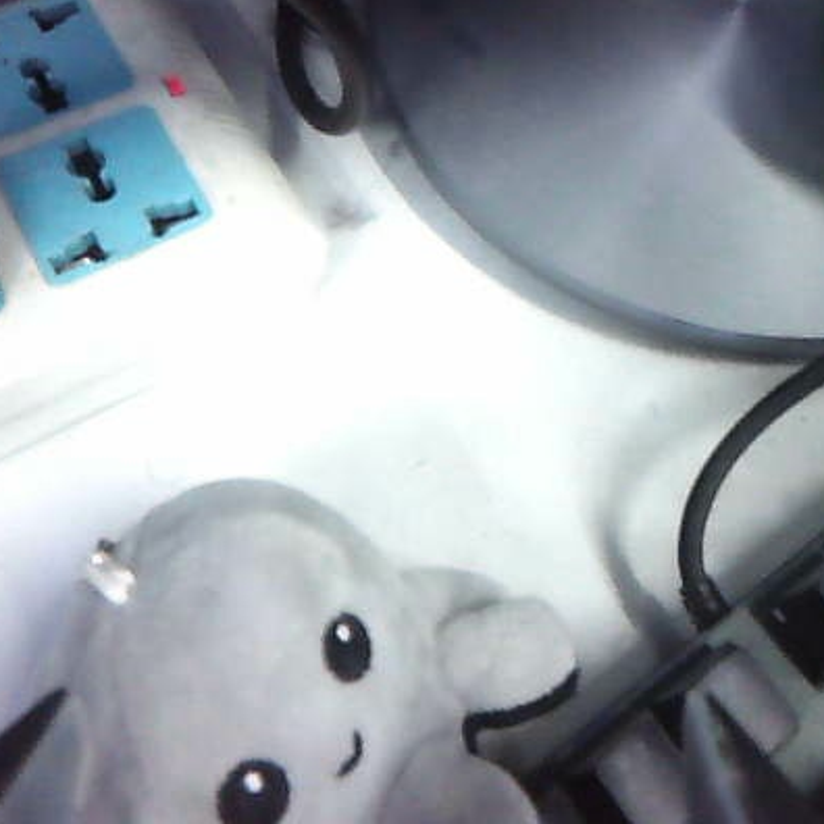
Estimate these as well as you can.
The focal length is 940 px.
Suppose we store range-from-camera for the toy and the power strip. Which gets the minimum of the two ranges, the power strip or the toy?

the toy

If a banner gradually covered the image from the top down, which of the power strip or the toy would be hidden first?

the power strip

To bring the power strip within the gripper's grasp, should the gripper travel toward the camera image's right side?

no

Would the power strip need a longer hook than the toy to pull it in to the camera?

yes

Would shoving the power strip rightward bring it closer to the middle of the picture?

yes

